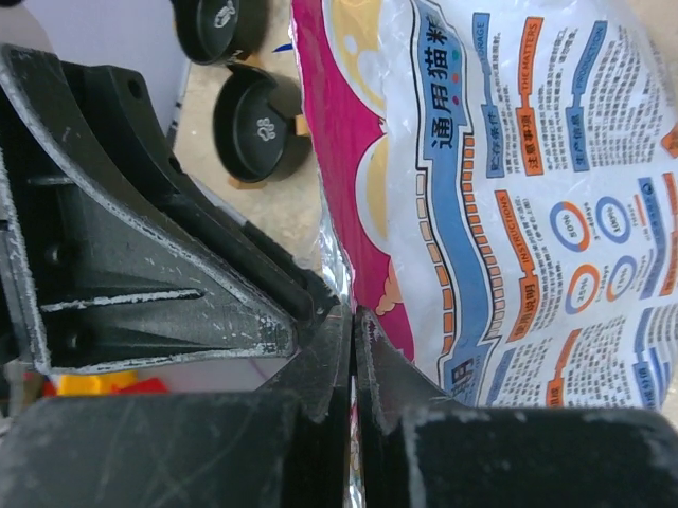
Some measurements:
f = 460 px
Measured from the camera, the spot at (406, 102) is 16 cm away.
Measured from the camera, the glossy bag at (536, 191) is 20 cm away.
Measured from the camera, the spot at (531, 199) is 20 cm away.
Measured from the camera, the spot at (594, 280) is 22 cm away.
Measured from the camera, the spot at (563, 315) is 22 cm away.
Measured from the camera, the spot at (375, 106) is 16 cm away.
